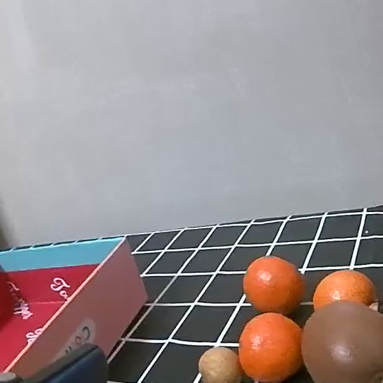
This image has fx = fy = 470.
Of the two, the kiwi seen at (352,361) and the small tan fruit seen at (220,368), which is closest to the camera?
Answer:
The kiwi.
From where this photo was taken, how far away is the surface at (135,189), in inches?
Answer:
Roughly 23.5 in.
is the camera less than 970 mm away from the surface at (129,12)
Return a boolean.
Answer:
True
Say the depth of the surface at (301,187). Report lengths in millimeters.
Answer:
Roughly 503 mm.
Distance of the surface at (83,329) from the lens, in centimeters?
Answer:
Roughly 31.5 cm.
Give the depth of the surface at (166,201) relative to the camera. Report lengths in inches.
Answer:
Roughly 22.9 in.
